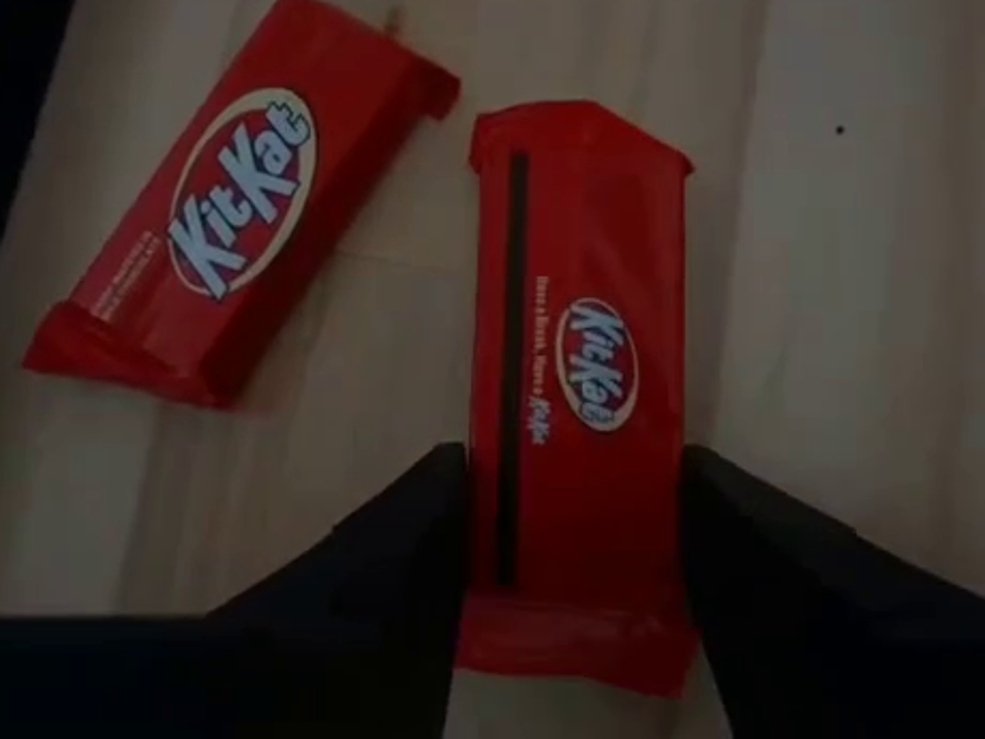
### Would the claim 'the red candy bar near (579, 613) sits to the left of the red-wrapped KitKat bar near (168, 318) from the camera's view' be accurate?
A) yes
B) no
B) no

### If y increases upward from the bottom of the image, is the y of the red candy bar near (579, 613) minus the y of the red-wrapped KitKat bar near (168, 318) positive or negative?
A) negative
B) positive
A) negative

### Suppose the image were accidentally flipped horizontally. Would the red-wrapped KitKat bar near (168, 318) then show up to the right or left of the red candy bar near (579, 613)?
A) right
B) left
A) right

